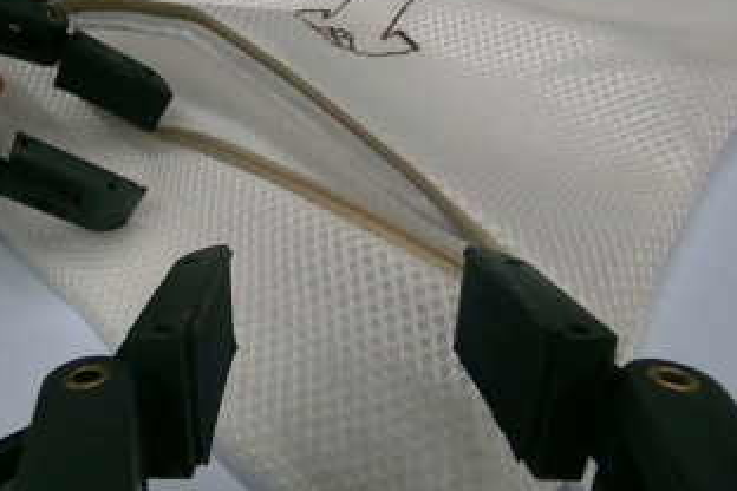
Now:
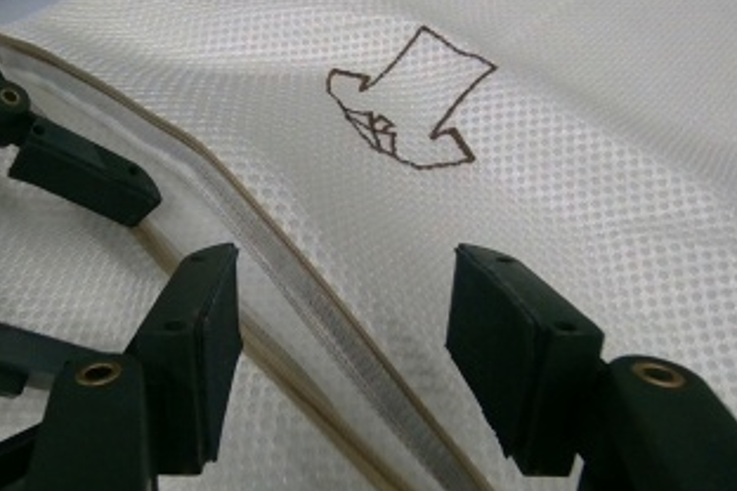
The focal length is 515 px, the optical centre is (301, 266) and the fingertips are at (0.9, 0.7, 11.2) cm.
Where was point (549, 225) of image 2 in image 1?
[486, 82]
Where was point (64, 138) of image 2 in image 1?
[96, 44]
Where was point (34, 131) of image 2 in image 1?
[73, 37]
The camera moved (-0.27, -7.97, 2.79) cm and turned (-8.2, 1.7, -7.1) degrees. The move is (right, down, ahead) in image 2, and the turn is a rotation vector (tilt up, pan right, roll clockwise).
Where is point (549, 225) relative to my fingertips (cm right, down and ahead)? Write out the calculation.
In image 1: (486, 82)
Lens distortion: small
With the camera's turn undone = (486, 82) rotated by (8.2, -1.7, 7.1) degrees = (507, 22)
Disparity in y = 22 - 225 = -203 px
Pixels from centre = 22 - 266 = -244 px
Depth = (focal length * move down - pixels from centre * move ahead) / disparity = (515 * (-7.97) - (-244) * 2.79) / (-203) = (-4104.55 - (-680.76)) / (-203) = -3423.79 / (-203) = 16.9 cm
Right of the camera = (x - centre x) * depth / focal length = (549 - 301) * 16.9 / 515 = 8.1 cm
Down from the camera = (y - centre y) * depth / focal length = (225 - 266) * 16.9 / 515 = -1.3 cm
From the fingertips = (right, down, depth) - fingertips = (8.1, -1.3, 16.9) - (0.9, 0.7, 11.2) = (7.2, -2.0, 5.7) cm
Between the fingers? no
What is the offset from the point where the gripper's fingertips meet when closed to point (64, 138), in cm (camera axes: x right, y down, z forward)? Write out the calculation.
In image 1: (96, 44)
Lens distortion: small
With the camera's turn undone = (96, 44) rotated by (8.2, -1.7, 7.1) degrees = (97, -81)
Disparity in y = -81 - 138 = -219 px
Pixels from centre = -81 - 266 = -347 px
Depth = (focal length * move down - pixels from centre * move ahead) / disparity = (515 * (-7.97) - (-347) * 2.79) / (-219) = (-4104.55 - (-968.13)) / (-219) = -3136.42 / (-219) = 14.3 cm
Right of the camera = (x - centre x) * depth / focal length = (64 - 301) * 14.3 / 515 = -6.6 cm
Down from the camera = (y - centre y) * depth / focal length = (138 - 266) * 14.3 / 515 = -3.6 cm
From the fingertips = (right, down, depth) - fingertips = (-6.6, -3.6, 14.3) - (0.9, 0.7, 11.2) = (-7.5, -4.3, 3.1) cm
Between the fingers? no
